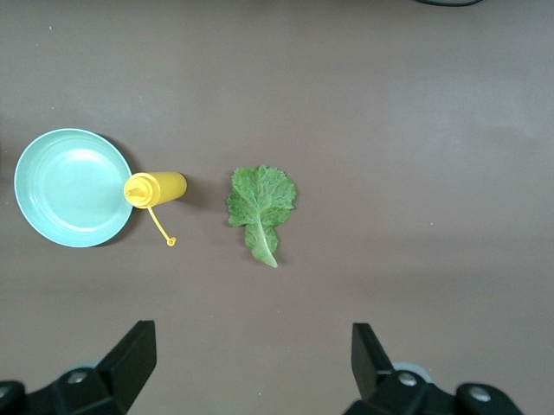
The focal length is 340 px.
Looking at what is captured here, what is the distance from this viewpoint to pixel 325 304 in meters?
0.608

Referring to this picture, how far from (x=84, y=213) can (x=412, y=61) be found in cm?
61.2

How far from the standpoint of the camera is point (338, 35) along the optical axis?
21.35 inches

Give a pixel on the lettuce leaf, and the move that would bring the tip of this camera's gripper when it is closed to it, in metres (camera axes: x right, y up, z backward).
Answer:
(260, 201), offset (-0.020, 0.072, -0.397)

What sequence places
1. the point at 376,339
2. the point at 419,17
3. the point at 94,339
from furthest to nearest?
the point at 94,339, the point at 419,17, the point at 376,339

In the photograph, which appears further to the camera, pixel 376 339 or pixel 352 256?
pixel 352 256

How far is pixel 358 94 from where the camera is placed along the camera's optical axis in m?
0.555

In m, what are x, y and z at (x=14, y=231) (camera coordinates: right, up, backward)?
(-0.471, -0.039, -0.589)

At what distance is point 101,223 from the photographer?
579 mm

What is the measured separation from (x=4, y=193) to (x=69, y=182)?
0.121 metres

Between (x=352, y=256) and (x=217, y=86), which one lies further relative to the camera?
(x=352, y=256)

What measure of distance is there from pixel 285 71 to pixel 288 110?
0.063 m

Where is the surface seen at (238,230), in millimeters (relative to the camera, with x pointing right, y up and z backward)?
(-71, -37, -589)

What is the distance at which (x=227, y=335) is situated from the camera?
2.022 feet

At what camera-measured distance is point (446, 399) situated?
3.98 inches

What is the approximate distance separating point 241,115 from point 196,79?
0.307 feet

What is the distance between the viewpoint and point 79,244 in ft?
1.870

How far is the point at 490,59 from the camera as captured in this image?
54.7 centimetres
